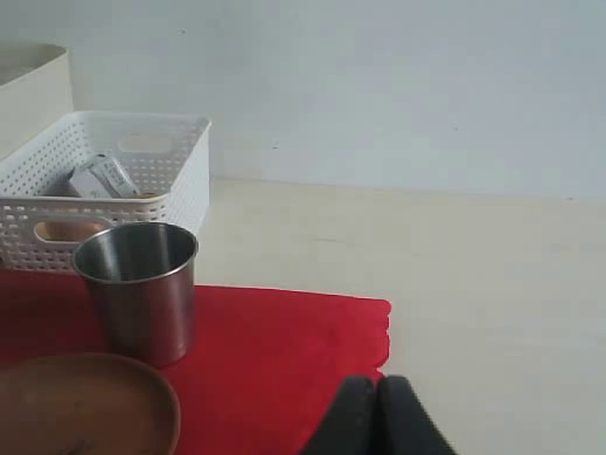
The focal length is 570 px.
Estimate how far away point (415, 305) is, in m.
0.493
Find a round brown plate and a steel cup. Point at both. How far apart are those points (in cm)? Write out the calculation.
Round brown plate: pixel (71, 449), depth ≈ 33.0 cm
Steel cup: pixel (141, 287), depth ≈ 35.2 cm
Gap in the image plane ≈ 9.6 cm
Depth gap = 35.2 − 33.0 = 2.2 cm
Straight-line distance = √(gap in the image plane² + depth gap²) = √(9.6² + 2.2²) = 9.8 cm
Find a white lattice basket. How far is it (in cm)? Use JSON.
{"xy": [185, 187], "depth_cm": 50.2}
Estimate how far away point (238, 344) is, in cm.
41.8
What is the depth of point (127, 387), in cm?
36.8
